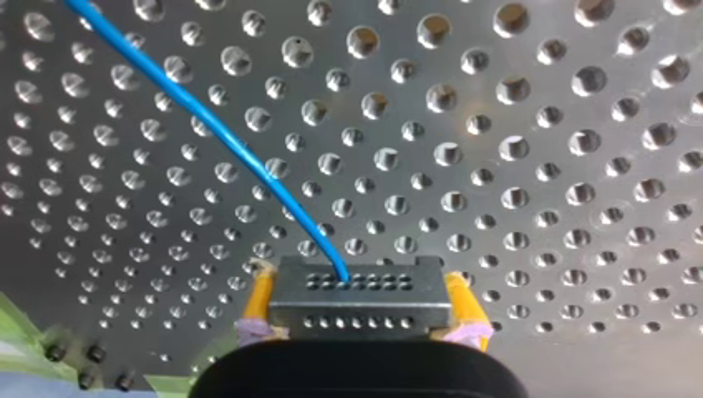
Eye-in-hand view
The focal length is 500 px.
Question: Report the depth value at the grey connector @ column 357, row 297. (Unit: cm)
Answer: 12.2 cm

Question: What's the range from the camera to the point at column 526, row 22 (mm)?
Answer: 131 mm

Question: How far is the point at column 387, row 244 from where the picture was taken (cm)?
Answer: 19.3 cm

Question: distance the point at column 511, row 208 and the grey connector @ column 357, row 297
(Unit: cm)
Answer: 7.6 cm

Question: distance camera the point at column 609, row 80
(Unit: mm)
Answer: 137 mm

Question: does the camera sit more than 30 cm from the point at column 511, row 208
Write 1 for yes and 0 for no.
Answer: 0

